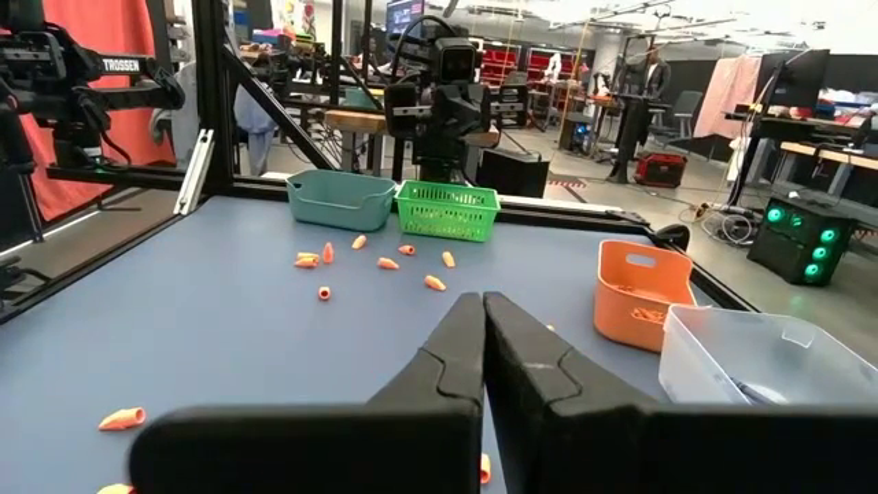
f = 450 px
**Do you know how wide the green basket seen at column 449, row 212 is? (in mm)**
138 mm

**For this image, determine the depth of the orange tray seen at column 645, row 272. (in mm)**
543 mm

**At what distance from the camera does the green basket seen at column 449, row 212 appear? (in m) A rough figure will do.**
0.65 m

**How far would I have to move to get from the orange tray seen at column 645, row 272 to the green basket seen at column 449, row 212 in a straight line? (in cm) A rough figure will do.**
27 cm

